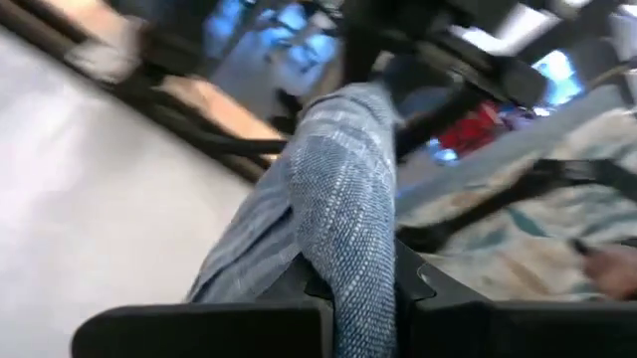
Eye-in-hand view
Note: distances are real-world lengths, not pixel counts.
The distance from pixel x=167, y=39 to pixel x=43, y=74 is 16.2 centimeters.
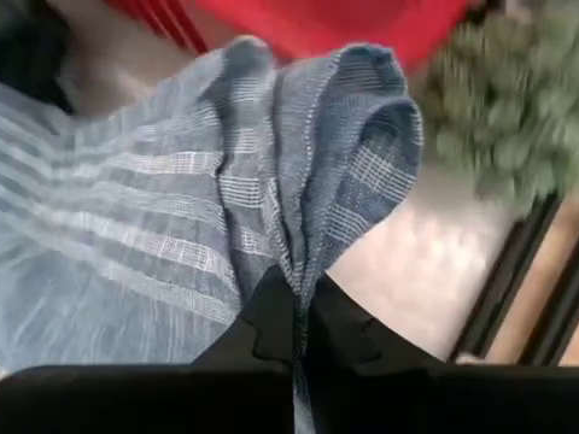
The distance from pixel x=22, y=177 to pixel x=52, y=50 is 13.7 centimeters.
